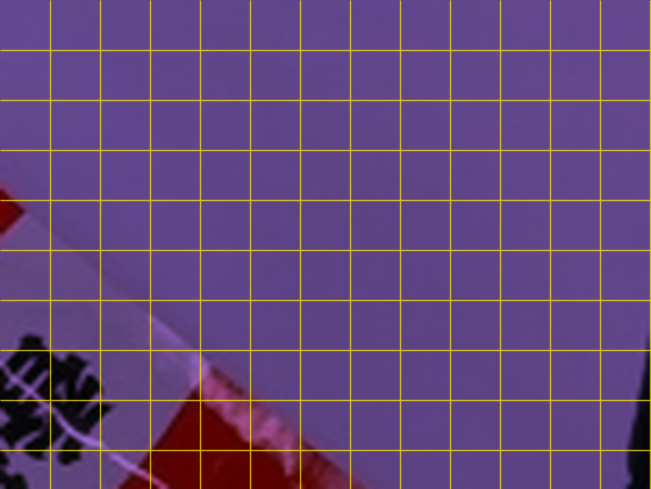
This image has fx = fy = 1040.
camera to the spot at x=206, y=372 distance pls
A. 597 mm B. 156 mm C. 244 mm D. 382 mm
C
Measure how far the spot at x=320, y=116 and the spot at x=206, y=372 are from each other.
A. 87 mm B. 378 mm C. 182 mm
A
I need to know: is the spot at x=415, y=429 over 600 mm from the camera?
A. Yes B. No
B
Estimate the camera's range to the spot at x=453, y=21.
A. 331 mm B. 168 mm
A
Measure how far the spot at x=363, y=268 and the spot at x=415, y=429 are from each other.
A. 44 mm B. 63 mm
A
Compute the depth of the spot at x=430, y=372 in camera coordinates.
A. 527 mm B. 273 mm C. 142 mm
B
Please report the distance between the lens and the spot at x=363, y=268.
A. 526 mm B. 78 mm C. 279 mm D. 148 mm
C
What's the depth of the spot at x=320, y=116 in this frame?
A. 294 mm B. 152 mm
A
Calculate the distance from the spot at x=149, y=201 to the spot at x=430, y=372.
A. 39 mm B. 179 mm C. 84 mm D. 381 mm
C
